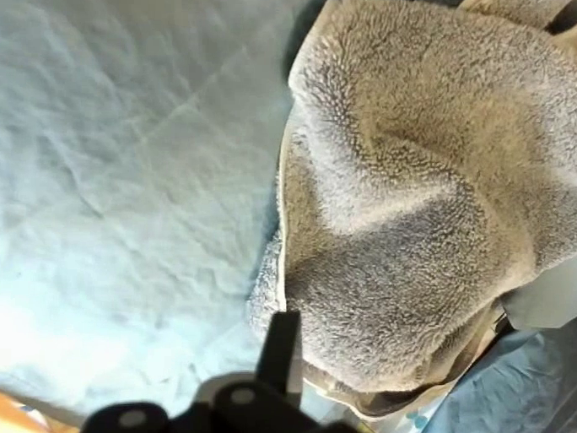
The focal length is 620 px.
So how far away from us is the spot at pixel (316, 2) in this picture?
About 26.3 cm.
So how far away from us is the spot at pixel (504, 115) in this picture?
About 34.2 cm.
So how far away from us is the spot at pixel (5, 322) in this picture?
About 26.6 cm.
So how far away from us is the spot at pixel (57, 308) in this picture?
About 27.2 cm.
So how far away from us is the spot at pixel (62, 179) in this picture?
About 22.9 cm.
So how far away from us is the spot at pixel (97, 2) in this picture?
About 20.4 cm.
